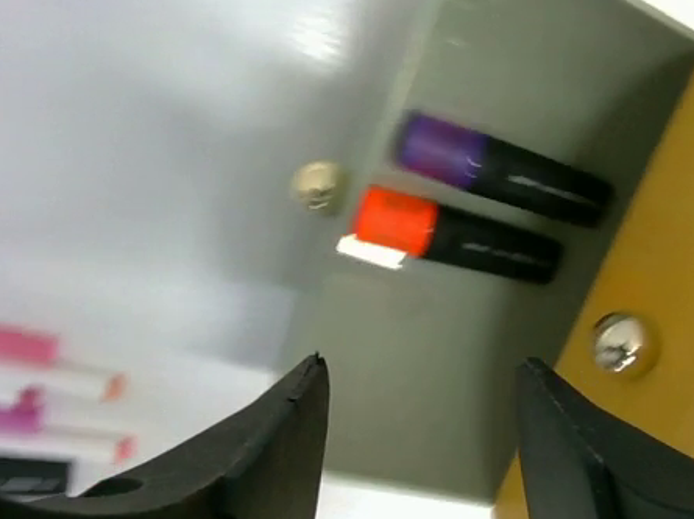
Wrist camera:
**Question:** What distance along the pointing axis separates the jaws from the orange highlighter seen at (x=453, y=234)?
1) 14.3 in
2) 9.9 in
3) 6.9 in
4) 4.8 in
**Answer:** 4) 4.8 in

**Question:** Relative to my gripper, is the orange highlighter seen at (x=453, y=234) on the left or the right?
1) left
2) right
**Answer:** 2) right

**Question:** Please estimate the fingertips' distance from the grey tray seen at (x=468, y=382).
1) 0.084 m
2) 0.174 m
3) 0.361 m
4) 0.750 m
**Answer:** 2) 0.174 m

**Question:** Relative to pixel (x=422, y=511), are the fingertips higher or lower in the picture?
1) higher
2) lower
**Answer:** 1) higher

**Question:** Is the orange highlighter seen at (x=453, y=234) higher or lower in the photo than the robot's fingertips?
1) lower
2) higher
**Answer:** 2) higher

